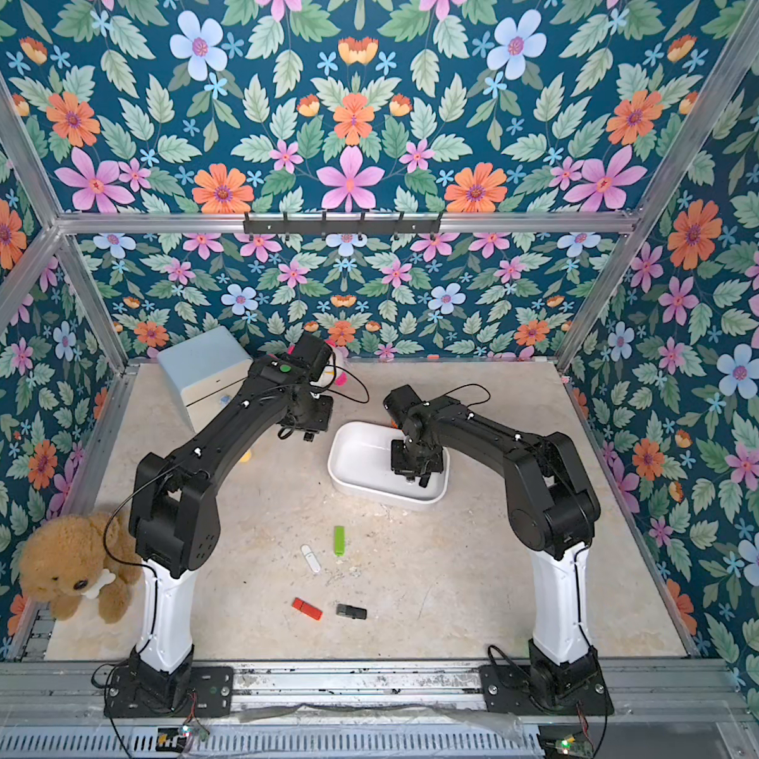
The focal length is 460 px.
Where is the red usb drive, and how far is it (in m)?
(311, 611), 0.831 m
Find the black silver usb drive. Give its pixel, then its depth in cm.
(346, 610), 83.1 cm
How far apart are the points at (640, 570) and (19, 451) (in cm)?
121.0
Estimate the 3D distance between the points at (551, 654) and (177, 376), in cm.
82.6
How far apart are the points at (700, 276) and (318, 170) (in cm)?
72.0
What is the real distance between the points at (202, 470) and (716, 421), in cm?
86.9
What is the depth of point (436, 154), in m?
0.864
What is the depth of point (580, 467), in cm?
58.0
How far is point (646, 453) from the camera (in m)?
0.964
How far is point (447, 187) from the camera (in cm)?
91.4
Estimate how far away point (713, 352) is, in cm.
80.3
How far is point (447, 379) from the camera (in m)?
1.198
